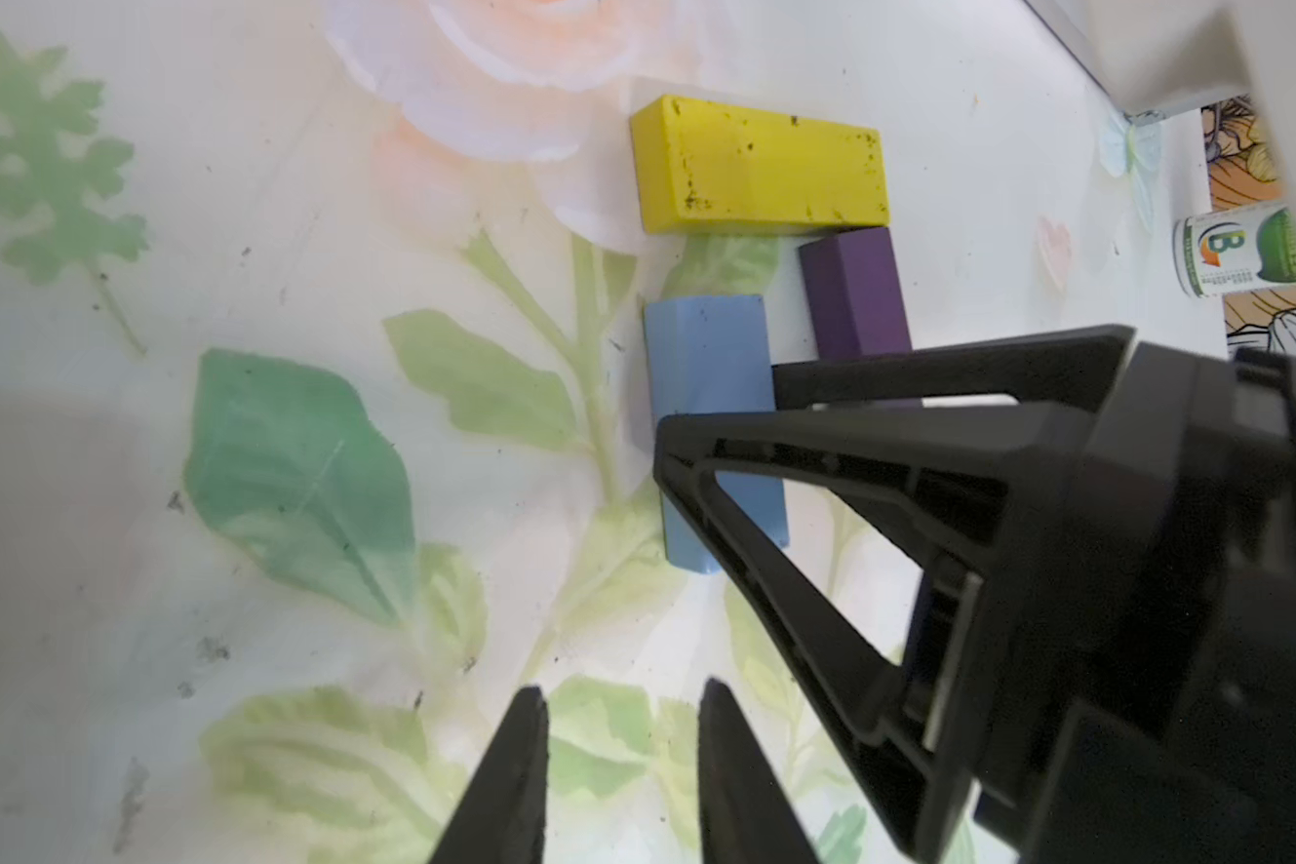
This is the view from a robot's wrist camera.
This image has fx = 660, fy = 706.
- the small yellow block @ [743, 172] - width (cm): 3.1
- camera range to the purple block @ [854, 290] (cm): 19.4
- camera-to-small yellow block @ [743, 172] distance (cm): 17.0
